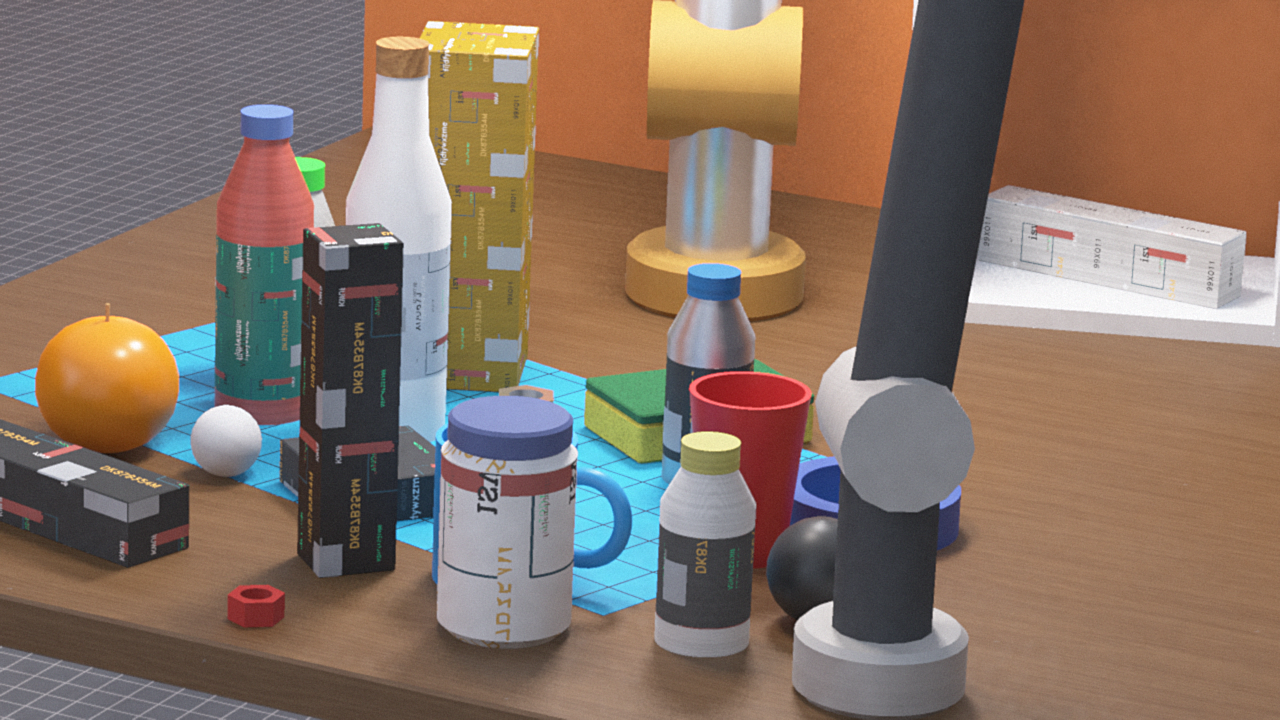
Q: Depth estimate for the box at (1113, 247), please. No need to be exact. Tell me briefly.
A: Roughly 2.9 m.
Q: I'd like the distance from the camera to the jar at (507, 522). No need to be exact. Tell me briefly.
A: 2.3 m.
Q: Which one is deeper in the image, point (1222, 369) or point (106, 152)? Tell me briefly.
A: That would be point (106, 152).
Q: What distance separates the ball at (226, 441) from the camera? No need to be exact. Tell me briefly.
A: It's roughly 2.5 m from the lens.
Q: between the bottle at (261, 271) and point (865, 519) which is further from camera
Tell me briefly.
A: I think the bottle at (261, 271).
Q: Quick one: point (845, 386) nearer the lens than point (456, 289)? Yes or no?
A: Yes
